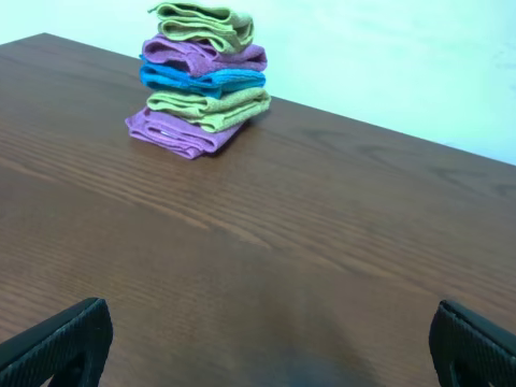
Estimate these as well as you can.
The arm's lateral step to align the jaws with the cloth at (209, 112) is 0.072 meters to the left.
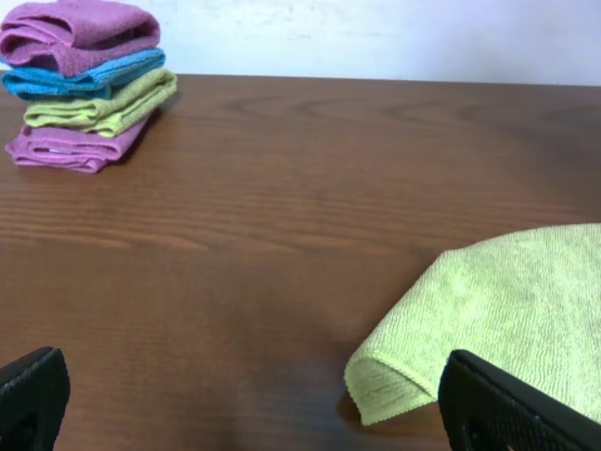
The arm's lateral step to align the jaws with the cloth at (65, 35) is 0.167 meters to the left.
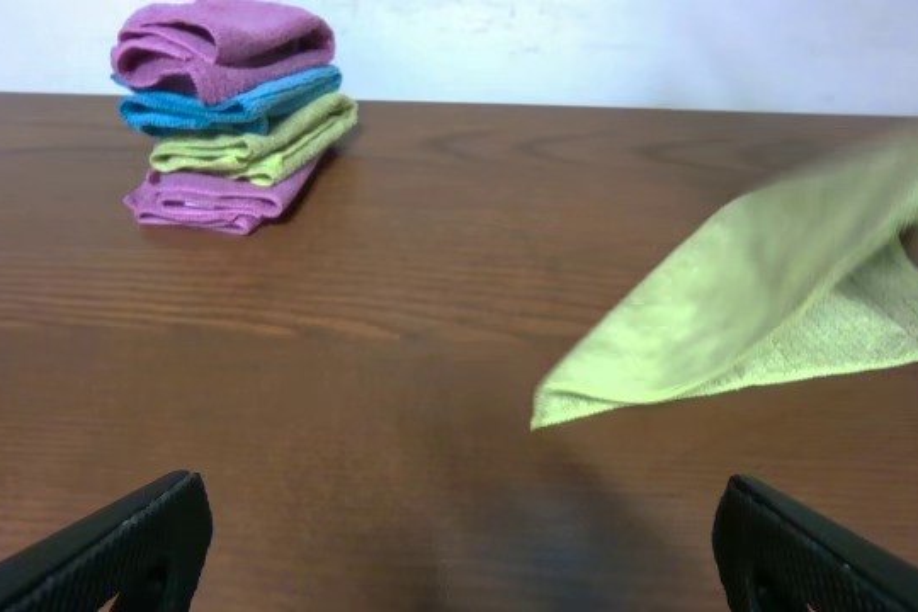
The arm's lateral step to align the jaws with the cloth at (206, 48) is 0.167 meters to the left.
